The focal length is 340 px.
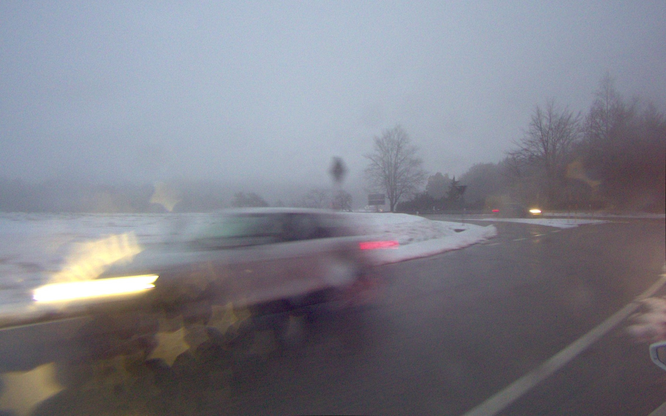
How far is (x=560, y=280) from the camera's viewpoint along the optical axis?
274 inches

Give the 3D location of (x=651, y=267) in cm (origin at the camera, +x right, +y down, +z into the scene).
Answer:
(788, 136, 851)

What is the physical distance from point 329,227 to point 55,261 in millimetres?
6440

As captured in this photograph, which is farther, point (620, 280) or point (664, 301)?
point (620, 280)

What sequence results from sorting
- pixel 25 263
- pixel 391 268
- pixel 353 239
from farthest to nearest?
pixel 25 263 > pixel 391 268 > pixel 353 239

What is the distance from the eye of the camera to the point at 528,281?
22.8 feet

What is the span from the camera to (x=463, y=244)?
536 inches

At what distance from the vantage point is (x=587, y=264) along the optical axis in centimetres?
879

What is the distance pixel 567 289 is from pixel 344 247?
4.51 meters

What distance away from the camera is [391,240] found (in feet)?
18.0

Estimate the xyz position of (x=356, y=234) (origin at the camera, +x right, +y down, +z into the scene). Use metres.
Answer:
(0.31, 0.33, 5.01)

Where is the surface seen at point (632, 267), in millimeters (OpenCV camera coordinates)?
(7227, 1336, 8299)

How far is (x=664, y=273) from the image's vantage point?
25.3 feet

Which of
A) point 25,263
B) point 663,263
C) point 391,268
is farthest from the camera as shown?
point 663,263

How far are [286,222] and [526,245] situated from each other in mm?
11327

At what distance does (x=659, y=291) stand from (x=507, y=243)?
23.7ft

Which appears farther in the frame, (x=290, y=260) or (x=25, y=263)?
(x=25, y=263)

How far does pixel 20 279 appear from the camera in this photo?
21.6 feet

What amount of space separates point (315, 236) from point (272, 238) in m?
0.62

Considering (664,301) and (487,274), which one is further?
(487,274)

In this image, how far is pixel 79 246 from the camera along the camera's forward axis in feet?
25.9

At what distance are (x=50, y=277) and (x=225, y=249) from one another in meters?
5.42

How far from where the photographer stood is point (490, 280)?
713 cm
